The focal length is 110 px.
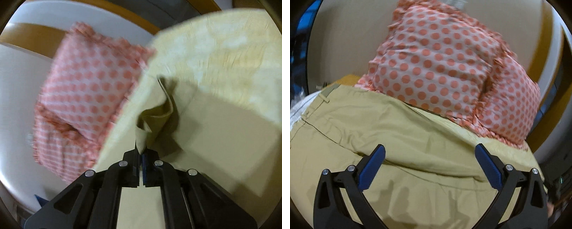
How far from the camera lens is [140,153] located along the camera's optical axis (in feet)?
0.332

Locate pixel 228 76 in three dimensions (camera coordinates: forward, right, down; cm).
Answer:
(8.1, 9.2, -4.2)

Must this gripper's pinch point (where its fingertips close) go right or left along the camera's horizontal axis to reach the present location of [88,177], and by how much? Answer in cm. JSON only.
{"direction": "left", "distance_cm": 3.8}

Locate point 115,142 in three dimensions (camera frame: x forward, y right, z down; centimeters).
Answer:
(27.2, -6.6, 7.2)

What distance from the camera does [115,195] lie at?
4.9 centimetres

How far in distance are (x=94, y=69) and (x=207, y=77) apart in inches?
13.23

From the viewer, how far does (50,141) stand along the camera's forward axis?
43.3 cm

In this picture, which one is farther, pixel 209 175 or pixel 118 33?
pixel 118 33

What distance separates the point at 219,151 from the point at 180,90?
98mm

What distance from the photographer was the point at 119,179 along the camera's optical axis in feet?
0.215

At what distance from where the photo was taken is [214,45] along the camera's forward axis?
105 mm

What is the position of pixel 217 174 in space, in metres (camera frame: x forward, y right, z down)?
(0.063, 0.063, 0.049)

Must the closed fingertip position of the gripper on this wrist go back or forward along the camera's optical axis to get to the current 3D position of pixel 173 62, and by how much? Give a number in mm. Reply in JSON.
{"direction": "forward", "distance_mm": 52}

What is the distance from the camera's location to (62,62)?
1.033ft

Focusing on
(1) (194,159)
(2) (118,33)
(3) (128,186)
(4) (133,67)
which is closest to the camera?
(3) (128,186)

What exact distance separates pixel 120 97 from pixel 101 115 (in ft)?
0.312

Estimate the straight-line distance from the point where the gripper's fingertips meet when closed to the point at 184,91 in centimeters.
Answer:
8.9

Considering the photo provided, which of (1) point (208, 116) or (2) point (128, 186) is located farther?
(1) point (208, 116)

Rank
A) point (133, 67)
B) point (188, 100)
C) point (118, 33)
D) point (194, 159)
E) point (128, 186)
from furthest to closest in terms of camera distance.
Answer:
point (118, 33) > point (133, 67) > point (188, 100) > point (194, 159) > point (128, 186)

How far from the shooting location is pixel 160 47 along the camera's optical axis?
0.888ft

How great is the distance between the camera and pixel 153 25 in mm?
480

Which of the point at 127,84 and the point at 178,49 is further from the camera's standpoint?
the point at 127,84

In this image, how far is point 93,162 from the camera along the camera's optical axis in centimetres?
40.2

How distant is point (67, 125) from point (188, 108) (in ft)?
1.953

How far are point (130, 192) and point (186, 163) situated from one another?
0.099m

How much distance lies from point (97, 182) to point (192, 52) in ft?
0.685

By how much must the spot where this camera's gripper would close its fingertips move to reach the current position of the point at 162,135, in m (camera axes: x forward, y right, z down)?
(0.012, 0.027, -0.010)
